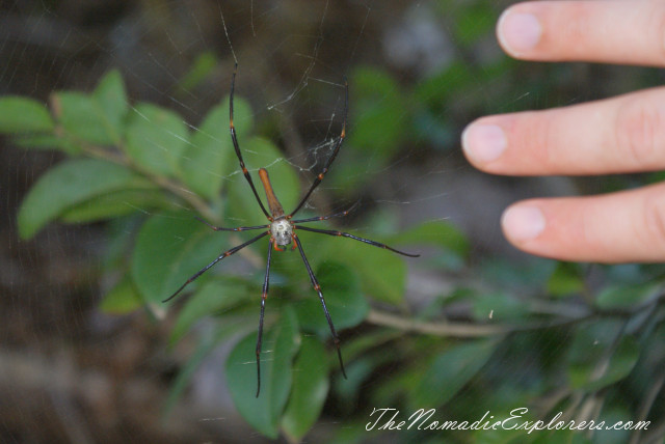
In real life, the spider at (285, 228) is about four inches long.
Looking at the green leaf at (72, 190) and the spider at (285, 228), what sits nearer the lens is the green leaf.
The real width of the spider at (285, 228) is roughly three inches.
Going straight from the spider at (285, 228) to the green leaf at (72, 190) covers three inches.
